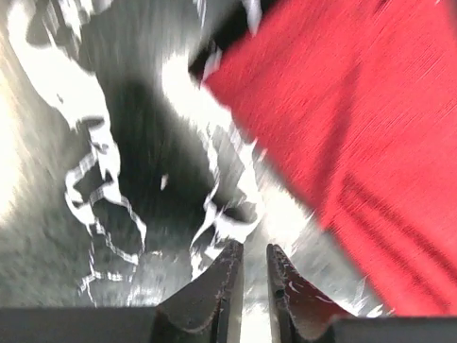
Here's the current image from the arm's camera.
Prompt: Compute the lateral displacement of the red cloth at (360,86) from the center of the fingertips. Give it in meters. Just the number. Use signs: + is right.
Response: 0.042

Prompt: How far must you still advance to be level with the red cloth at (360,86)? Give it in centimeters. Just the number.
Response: 5.4

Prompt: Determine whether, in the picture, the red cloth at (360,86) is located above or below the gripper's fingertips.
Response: above

